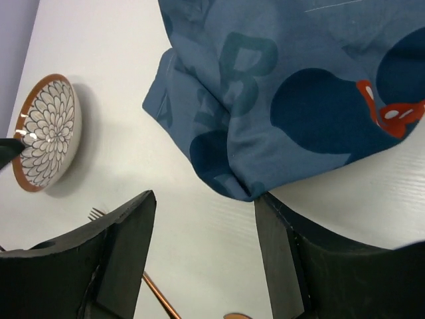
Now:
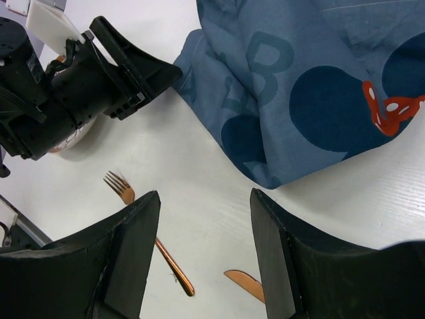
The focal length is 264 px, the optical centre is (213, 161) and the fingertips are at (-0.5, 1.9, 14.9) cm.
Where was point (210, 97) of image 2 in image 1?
[186, 116]
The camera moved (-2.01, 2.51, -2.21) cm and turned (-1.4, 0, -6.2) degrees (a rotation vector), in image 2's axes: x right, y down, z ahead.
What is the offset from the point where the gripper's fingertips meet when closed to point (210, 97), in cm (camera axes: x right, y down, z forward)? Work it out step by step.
Match in image 1: (186, 116)
Lens distortion: small
With the camera's turn undone = (186, 116) rotated by (1.4, 0, 6.2) degrees = (191, 107)
Shift in x = 191 − 210 = -19 px
Pixels from centre = 191 − 213 = -22 px
Depth = (focal length × move right − pixels from centre × move ahead) ÷ shift = (264 × (-2.01) − (-22) × (-2.21)) ÷ (-19) = (-530.64 − 48.62) ÷ (-19) = -579.26 ÷ (-19) = 30.5 cm
Right of the camera = (x − centre x) × depth ÷ focal length = (210 − 213) × 30.5 ÷ 264 = -0.3 cm
Down from the camera = (y − centre y) × depth ÷ focal length = (97 − 161) × 30.5 ÷ 264 = -7.4 cm
From the fingertips = (right, down, depth) − fingertips = (-0.3, -7.4, 30.5) − (-0.5, 1.9, 14.9) = (0.2, -9.3, 15.6) cm
Between the fingers? no
